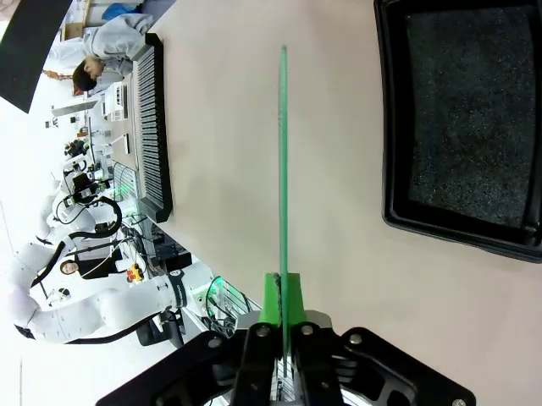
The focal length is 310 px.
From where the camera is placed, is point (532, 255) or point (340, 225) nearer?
point (532, 255)

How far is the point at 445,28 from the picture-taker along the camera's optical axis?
0.17 meters

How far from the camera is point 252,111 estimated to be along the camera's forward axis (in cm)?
40.4

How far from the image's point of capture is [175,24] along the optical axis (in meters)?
0.57

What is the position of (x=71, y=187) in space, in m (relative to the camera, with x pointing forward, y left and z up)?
(0.788, 0.612, 0.069)

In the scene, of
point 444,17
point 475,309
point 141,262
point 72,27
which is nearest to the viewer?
point 444,17

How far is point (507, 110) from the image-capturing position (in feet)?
0.51

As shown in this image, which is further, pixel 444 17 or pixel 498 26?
pixel 444 17

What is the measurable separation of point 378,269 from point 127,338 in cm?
396.8

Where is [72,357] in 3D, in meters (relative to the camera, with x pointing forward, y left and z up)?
(2.865, 2.464, -1.820)

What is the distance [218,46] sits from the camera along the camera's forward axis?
44.3 cm

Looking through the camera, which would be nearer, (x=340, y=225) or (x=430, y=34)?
(x=430, y=34)

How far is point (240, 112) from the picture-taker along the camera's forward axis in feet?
1.41

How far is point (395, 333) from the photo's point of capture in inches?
11.00

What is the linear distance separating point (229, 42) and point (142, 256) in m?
1.84

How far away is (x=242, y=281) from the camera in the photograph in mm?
525

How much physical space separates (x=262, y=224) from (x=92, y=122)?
11.903ft

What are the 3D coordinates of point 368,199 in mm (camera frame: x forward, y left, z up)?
(282, -92, 10)

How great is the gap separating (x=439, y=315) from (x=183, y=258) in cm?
212.0

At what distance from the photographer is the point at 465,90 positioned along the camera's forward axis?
177 mm

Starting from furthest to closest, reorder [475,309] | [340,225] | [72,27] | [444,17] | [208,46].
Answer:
[72,27], [208,46], [340,225], [475,309], [444,17]

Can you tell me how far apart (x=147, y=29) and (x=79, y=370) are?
141.21 inches

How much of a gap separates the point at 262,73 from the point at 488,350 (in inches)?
15.68
